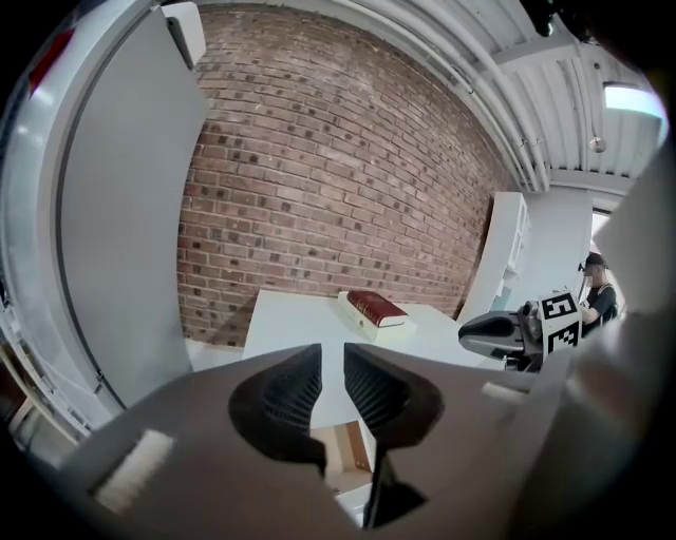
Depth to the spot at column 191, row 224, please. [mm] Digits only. 537
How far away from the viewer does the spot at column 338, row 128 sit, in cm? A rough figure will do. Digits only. 60
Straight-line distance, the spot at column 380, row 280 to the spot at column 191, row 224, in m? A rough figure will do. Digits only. 1.00
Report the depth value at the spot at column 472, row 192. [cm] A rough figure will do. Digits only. 99
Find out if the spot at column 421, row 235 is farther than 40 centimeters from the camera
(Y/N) Y.
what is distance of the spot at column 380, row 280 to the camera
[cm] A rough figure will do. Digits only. 92
